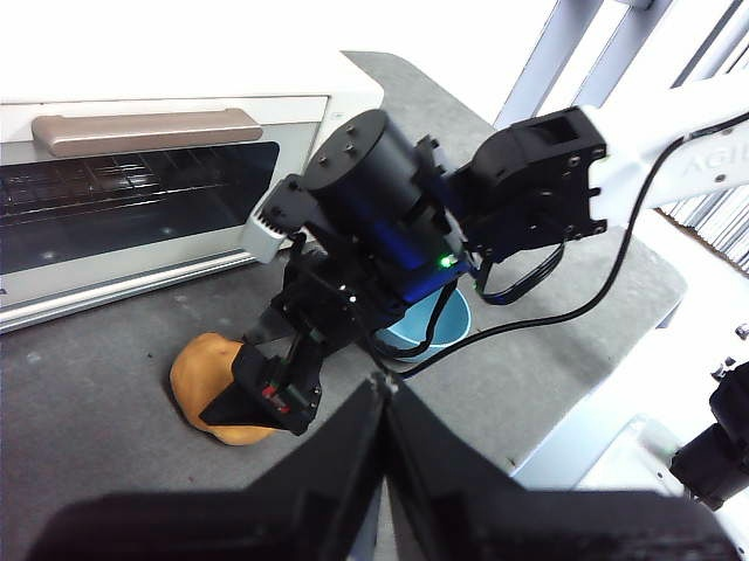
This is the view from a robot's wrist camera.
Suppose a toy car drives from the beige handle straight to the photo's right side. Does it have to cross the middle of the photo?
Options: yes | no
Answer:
yes
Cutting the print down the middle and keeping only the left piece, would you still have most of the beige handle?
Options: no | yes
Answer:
yes
